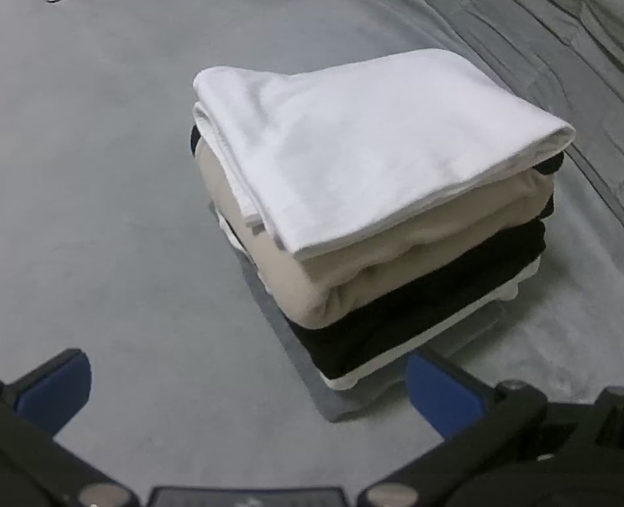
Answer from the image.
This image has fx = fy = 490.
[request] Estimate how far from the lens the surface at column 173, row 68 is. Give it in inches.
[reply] 19.0 in
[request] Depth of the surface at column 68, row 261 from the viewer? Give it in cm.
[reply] 35.6 cm
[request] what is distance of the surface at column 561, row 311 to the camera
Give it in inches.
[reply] 13.4 in
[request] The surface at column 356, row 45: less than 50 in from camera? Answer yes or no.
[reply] Yes
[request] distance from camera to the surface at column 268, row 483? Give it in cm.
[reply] 27.9 cm
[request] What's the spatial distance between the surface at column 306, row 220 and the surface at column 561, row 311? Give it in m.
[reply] 0.228 m
